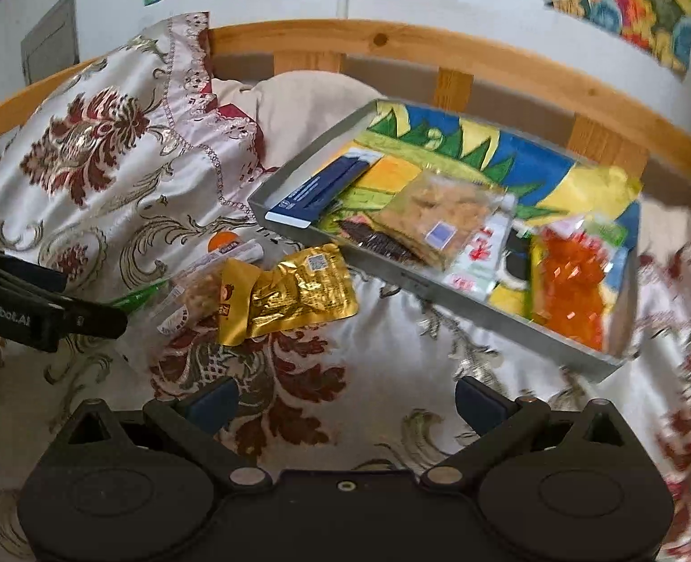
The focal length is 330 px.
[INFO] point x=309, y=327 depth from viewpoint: 9 in
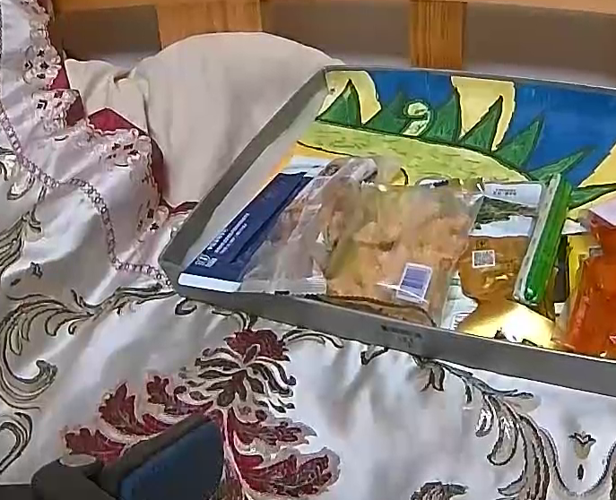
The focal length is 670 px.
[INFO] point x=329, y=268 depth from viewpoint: 15 in
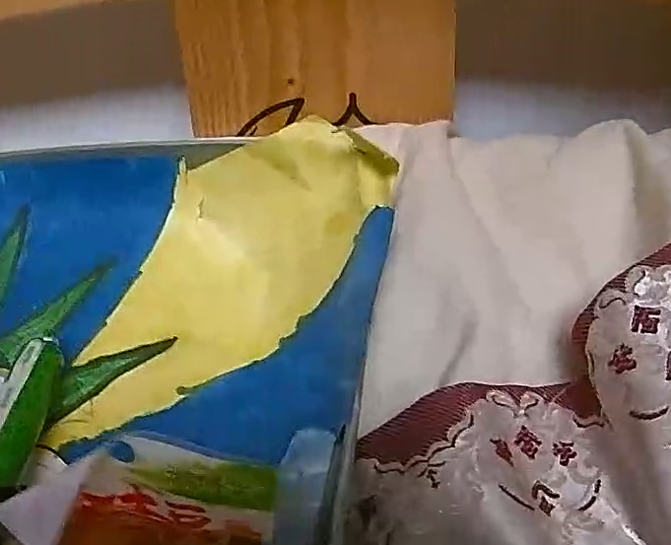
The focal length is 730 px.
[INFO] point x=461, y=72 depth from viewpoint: 13 in
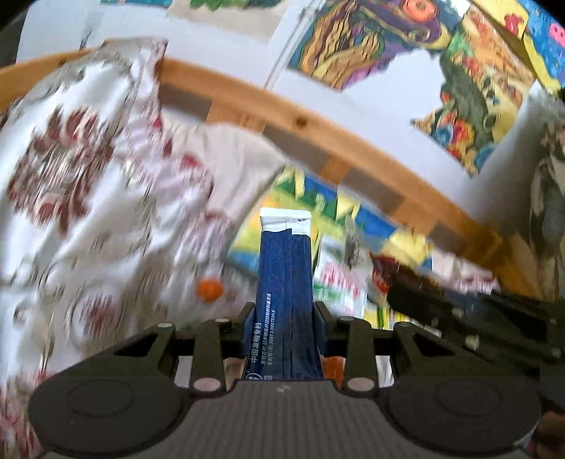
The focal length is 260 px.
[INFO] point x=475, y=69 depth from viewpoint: 14 in
